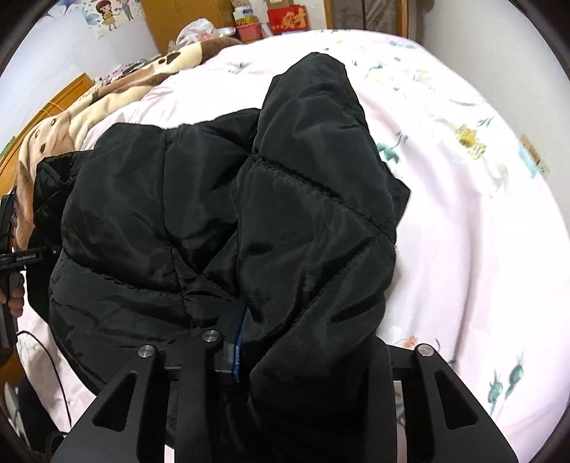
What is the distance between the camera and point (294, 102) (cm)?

10.0 centimeters

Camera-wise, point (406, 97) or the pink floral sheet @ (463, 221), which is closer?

The pink floral sheet @ (463, 221)

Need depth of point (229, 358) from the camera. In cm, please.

6.8 centimeters

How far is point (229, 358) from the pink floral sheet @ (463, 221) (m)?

0.210 meters

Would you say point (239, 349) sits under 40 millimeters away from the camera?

Nope

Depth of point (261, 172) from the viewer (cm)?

9.9 centimeters

